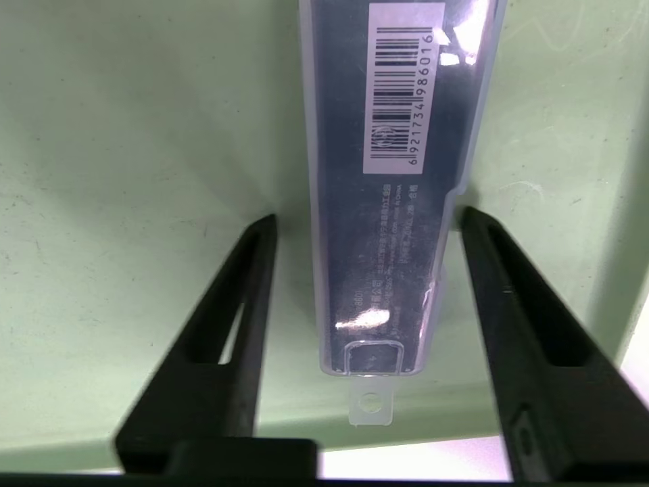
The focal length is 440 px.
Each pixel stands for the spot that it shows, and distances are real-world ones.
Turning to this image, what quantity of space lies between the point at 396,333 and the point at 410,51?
8.1 cm

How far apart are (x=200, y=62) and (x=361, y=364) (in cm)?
10.0

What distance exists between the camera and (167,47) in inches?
3.73

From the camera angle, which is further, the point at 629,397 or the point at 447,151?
the point at 447,151

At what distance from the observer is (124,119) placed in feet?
0.35

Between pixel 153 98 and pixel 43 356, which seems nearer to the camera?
pixel 153 98

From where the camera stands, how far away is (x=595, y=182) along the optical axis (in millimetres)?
115

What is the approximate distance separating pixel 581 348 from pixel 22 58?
0.433 ft

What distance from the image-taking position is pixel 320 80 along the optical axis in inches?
3.42

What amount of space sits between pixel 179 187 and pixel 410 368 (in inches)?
3.61

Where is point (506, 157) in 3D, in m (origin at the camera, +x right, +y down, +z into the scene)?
(0.046, -0.022, 0.111)

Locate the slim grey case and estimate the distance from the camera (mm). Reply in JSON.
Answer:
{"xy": [390, 202], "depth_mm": 104}

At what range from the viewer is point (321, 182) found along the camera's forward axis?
10.2 centimetres

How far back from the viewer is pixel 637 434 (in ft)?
0.22

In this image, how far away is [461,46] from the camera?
0.08m

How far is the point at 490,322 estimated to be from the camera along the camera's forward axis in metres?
0.10

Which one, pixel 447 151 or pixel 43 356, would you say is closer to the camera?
pixel 447 151

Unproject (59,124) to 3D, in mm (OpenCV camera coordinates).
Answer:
(-64, -29, 106)
